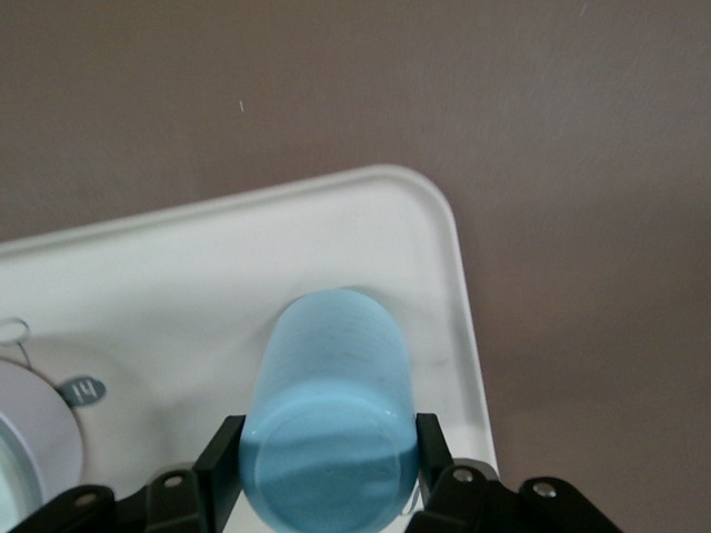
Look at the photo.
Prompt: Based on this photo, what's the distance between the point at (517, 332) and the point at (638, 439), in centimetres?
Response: 9.4 cm.

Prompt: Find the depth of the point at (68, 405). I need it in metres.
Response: 0.214 m.

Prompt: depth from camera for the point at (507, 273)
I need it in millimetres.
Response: 220 mm.

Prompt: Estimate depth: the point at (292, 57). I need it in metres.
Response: 0.203 m.

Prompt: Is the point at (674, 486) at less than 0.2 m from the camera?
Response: No.

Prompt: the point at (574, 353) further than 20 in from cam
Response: No.

